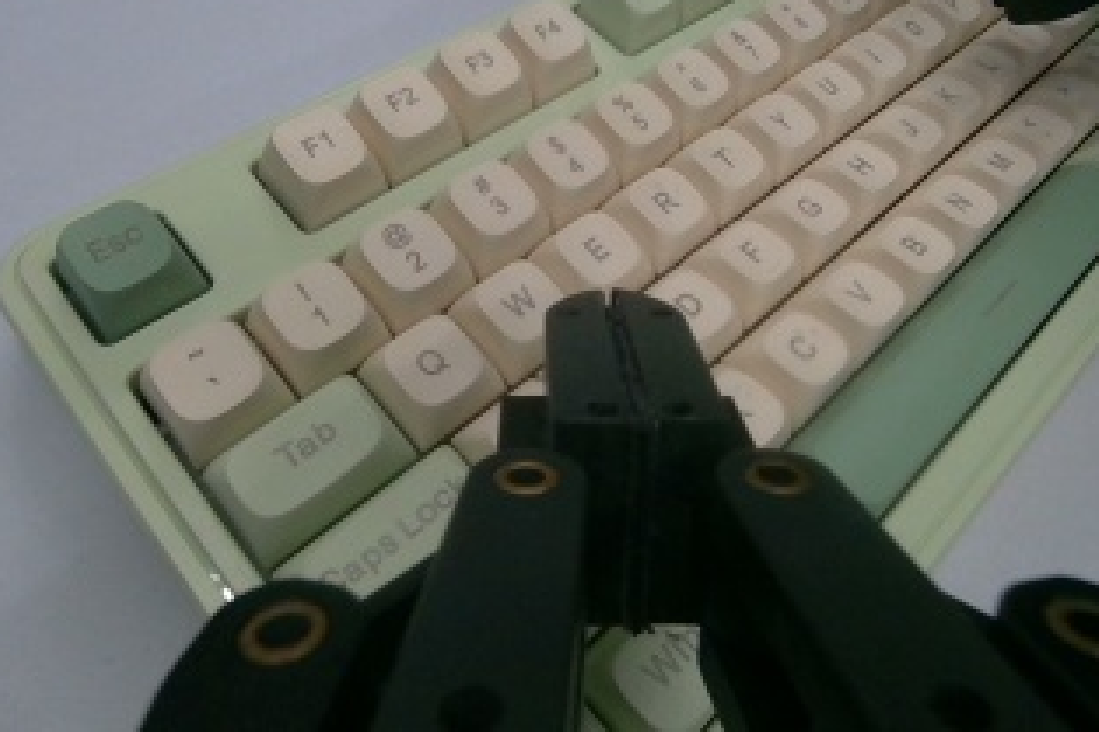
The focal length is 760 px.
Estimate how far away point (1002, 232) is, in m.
0.16
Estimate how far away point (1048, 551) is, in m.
0.15
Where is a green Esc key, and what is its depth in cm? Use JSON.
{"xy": [127, 271], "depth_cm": 12.0}
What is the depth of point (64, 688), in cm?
12.0
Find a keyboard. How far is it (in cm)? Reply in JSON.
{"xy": [757, 131], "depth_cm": 16.2}
